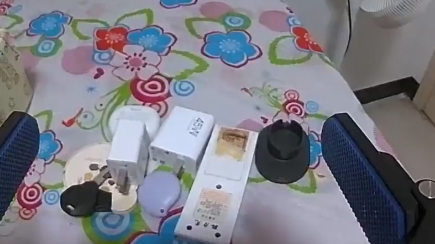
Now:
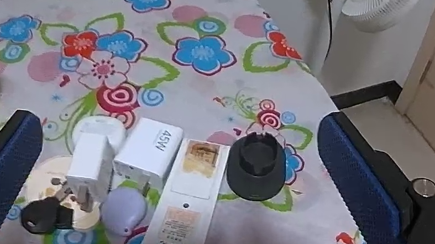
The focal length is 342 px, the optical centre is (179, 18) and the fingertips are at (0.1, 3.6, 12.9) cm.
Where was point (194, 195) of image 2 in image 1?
[226, 176]
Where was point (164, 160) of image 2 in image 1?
[198, 145]
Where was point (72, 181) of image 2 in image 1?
[112, 165]
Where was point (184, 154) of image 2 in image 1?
[216, 140]
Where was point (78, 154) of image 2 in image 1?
[118, 140]
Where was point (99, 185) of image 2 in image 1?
[138, 169]
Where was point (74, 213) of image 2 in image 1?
[112, 196]
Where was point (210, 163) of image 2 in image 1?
[240, 147]
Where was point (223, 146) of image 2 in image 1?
[252, 132]
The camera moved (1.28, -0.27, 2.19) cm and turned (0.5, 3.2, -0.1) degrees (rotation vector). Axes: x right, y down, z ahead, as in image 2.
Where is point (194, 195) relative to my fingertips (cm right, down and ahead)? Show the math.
In image 1: (226, 176)
Lens distortion: too large to triangulate
Depth by eye ≈ 24.4 cm
Right of the camera ≈ 1.2 cm
Down from the camera ≈ 14.0 cm
From the fingertips = (right, down, depth) − fingertips = (1.2, 14.0, 24.4) − (0.1, 3.6, 12.9) = (1.1, 10.4, 11.5) cm
If I closed now, would that point be between the fingertips? no
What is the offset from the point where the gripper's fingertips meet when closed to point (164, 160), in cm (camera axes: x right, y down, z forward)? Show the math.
In image 1: (198, 145)
Lens distortion: too large to triangulate
Depth by eye ≈ 26.9 cm
Right of the camera ≈ -1.2 cm
Down from the camera ≈ 11.9 cm
From the fingertips = (right, down, depth) − fingertips = (-1.2, 11.9, 26.9) − (0.1, 3.6, 12.9) = (-1.3, 8.3, 14.0) cm
If I closed now, would that point be between the fingertips? no
